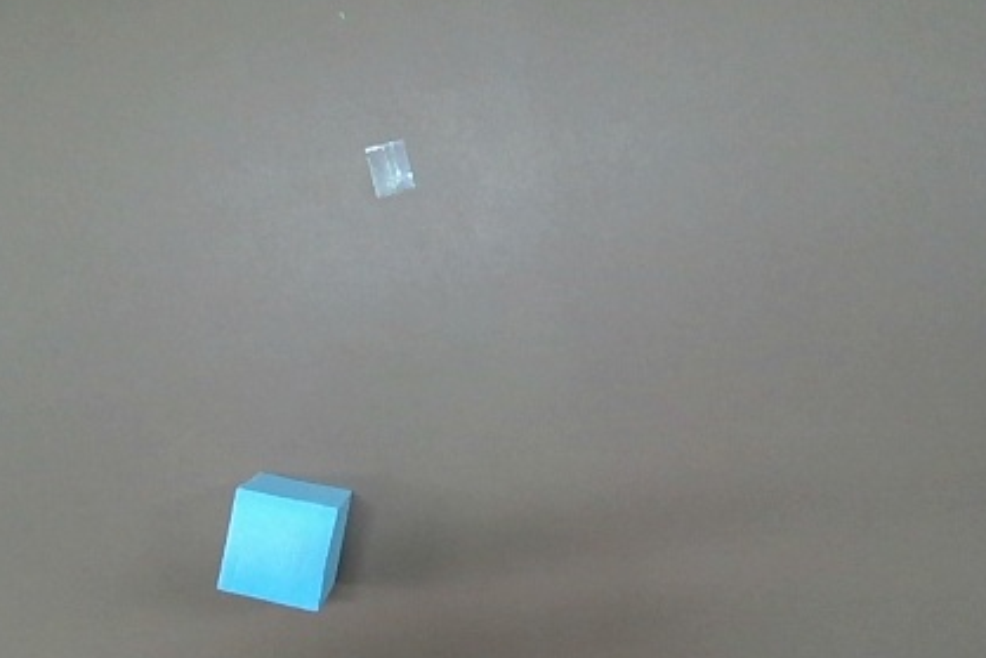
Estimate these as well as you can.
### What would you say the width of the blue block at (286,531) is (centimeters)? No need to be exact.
6 centimeters.

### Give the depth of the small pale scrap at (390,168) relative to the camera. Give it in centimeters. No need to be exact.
54 centimeters.

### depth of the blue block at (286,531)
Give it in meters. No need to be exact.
0.52 meters.

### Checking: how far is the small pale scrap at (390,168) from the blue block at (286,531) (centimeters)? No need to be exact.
22 centimeters.

